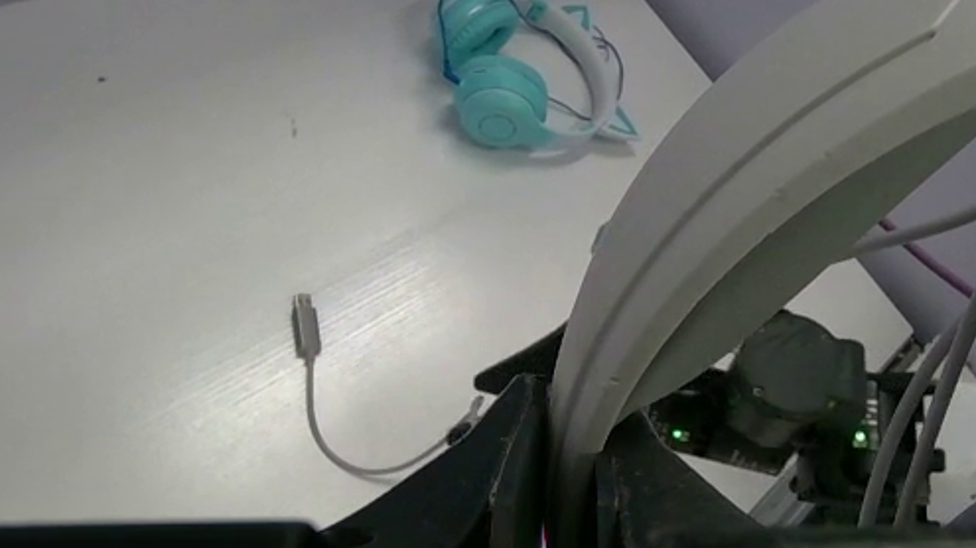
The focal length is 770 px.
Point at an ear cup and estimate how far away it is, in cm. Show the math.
Pixel: (501, 93)
Opposite edges: (456, 101), (547, 101)
Size in pixels = 547 − 456 = 91 px
Real size ≈ 8.2 cm
Depth = focal length × real size / size in pixels = 770 × 8.2 / 91 = 69.4 cm
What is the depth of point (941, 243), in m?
0.822
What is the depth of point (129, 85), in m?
0.614
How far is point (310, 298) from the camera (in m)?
0.609
